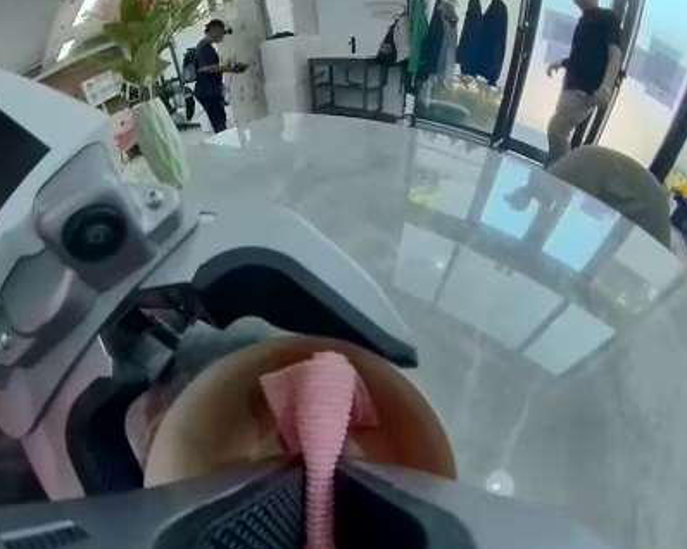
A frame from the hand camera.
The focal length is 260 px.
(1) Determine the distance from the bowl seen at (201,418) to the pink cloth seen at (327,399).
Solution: 60 mm
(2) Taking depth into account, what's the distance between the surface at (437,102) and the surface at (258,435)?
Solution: 3184 mm
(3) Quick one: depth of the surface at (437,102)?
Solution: 2490 mm
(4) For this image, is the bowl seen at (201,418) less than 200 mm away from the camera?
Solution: yes
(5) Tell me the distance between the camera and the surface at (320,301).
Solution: 106 mm
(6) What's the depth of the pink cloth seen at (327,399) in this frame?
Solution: 97 mm
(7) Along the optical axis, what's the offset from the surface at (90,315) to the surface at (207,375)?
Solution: 38 mm
